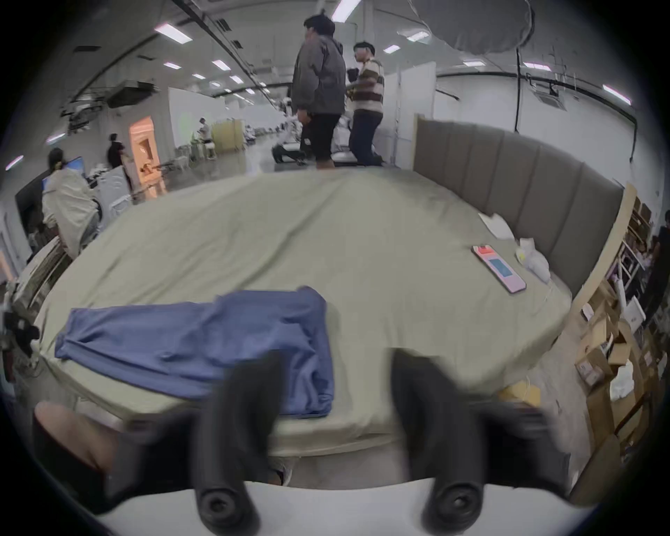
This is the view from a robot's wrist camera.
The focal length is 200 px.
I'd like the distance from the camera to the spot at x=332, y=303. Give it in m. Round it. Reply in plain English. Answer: The spot at x=332, y=303 sits about 0.33 m away.
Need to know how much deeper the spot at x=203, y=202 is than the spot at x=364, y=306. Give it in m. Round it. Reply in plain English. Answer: Estimated 0.40 m.
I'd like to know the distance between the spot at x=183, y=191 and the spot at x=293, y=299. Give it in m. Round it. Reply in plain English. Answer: 1.20 m or so.
